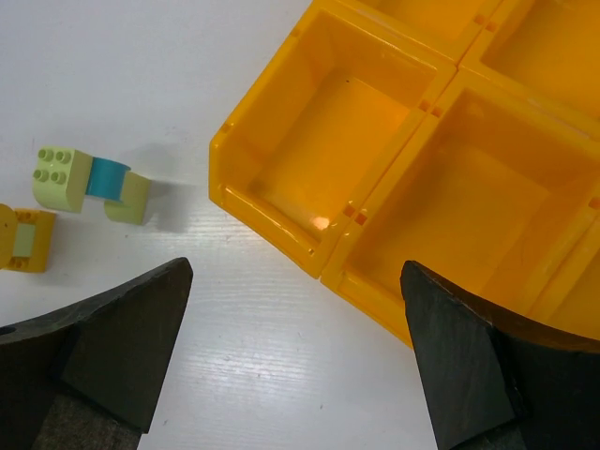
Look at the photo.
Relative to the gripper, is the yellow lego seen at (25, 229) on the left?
Yes.
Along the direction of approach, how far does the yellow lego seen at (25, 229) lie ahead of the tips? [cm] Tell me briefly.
It's 13.7 cm.
